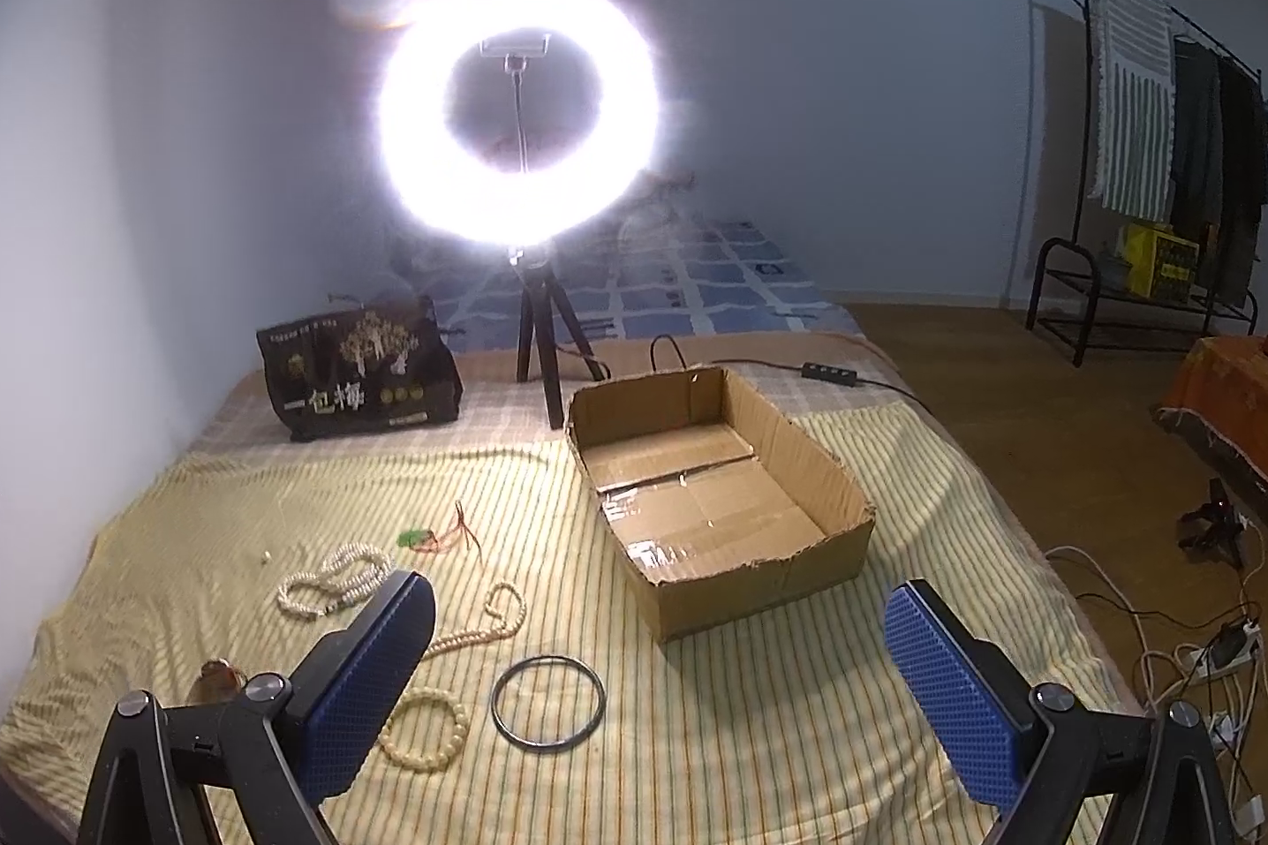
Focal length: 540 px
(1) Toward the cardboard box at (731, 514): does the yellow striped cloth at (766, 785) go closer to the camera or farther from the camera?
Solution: farther
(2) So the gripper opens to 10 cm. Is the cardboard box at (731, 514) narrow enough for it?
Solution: no
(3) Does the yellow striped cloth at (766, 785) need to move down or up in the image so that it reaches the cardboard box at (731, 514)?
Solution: up
